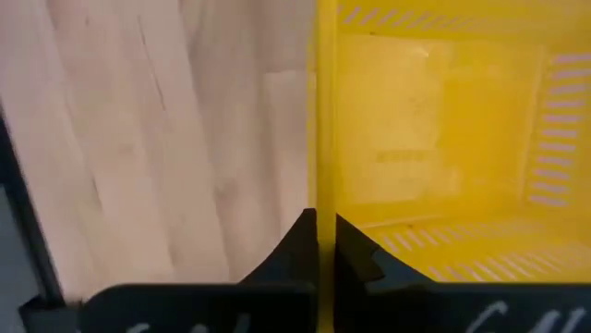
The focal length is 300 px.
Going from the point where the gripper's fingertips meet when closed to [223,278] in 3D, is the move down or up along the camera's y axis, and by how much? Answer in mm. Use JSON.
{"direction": "down", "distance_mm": 71}

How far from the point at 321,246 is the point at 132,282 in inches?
9.02

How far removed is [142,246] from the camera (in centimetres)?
24.0

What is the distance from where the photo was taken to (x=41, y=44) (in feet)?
0.685

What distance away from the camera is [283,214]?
22.8 centimetres

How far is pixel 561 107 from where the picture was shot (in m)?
0.196

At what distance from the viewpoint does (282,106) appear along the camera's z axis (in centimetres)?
21.1

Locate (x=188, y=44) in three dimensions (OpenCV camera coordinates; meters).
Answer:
(-0.071, -0.085, 0.204)

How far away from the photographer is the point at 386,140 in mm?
192

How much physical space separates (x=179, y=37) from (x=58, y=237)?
189 millimetres

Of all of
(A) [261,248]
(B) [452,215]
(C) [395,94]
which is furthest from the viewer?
(A) [261,248]

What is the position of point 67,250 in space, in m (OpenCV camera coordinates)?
(-0.185, 0.067, 0.243)

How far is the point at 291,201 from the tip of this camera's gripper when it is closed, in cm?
11.7

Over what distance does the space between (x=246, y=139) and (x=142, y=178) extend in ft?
0.282

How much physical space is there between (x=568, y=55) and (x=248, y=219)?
0.795ft

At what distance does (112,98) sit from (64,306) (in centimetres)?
18.5

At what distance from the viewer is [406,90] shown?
0.189 meters

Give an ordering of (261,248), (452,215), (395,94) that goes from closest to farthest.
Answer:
(395,94), (452,215), (261,248)

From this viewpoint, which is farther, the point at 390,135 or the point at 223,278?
the point at 223,278

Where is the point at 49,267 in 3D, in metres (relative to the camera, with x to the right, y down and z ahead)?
(-0.204, 0.083, 0.248)

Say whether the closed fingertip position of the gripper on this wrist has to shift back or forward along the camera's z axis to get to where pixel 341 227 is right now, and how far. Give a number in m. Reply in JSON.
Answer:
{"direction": "back", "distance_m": 0.022}

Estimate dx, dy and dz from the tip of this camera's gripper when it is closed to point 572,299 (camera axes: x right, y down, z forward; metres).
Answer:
(0.022, -0.003, -0.075)

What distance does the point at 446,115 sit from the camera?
19.6 centimetres

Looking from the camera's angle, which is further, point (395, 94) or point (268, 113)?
point (268, 113)

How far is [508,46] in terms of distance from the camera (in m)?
0.192

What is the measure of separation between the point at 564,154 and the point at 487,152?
4.9 centimetres

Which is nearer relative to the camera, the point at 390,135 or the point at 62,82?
the point at 390,135
